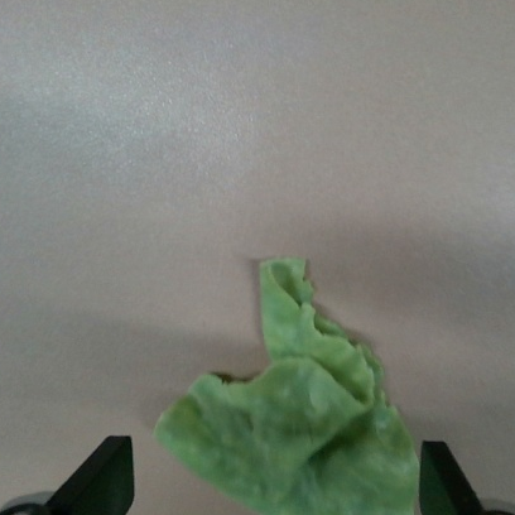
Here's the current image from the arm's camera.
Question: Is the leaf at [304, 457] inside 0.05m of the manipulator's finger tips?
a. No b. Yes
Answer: b. Yes

